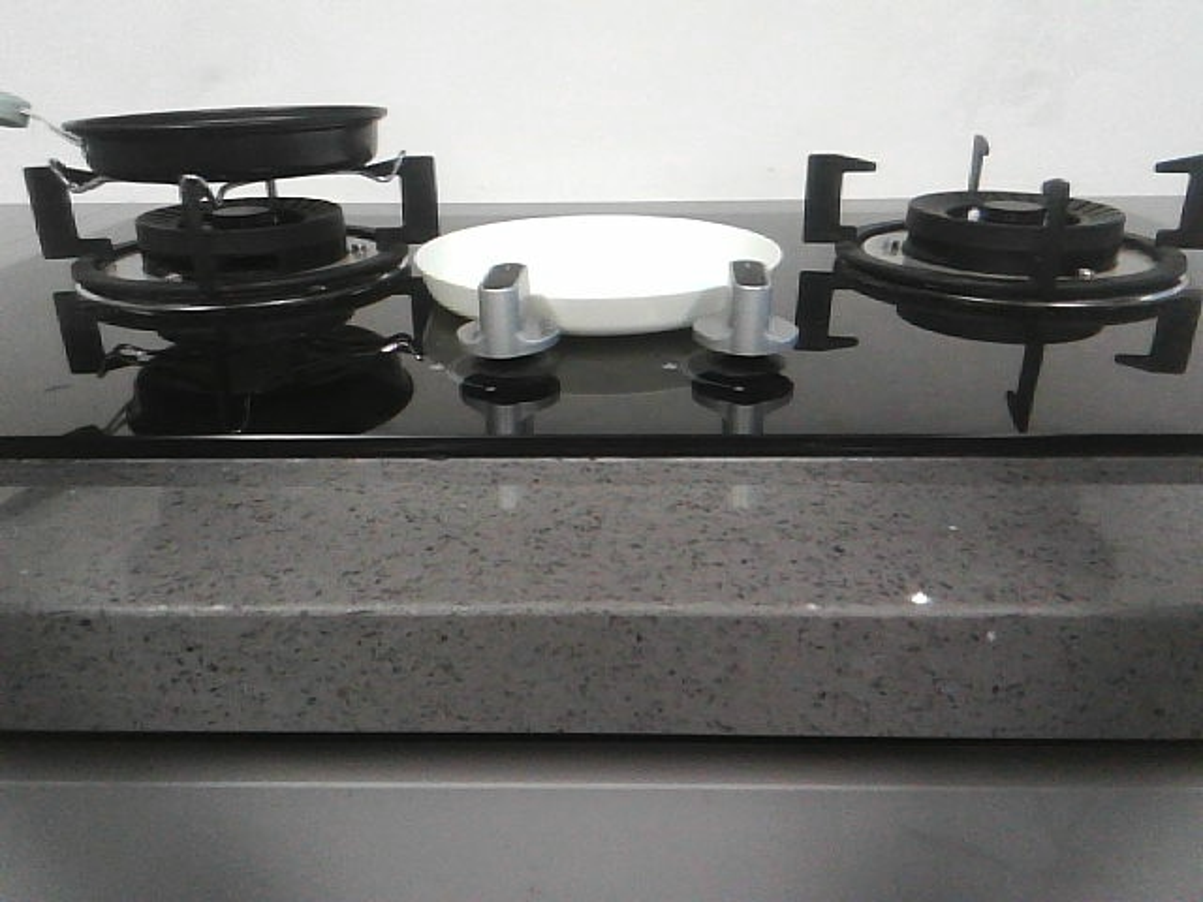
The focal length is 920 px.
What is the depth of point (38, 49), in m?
0.76
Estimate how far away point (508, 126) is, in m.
0.77
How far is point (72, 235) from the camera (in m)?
0.51
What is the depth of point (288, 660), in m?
0.24
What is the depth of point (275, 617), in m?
0.23
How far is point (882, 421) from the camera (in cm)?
85.2
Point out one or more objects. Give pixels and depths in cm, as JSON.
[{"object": "black glass gas cooktop", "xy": [901, 389], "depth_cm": 84.4}]
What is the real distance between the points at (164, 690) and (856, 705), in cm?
18.1
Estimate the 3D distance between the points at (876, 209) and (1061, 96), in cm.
16.6
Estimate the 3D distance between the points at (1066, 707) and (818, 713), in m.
0.06
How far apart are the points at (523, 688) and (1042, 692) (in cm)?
13.4
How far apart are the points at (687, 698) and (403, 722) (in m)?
0.07
